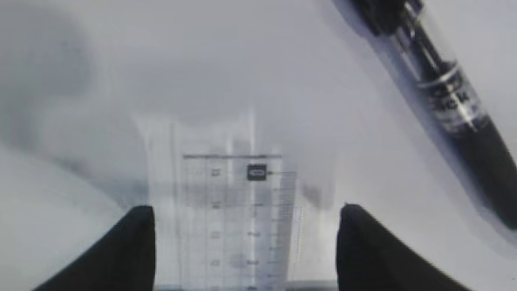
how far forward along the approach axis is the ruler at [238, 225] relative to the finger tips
14mm.
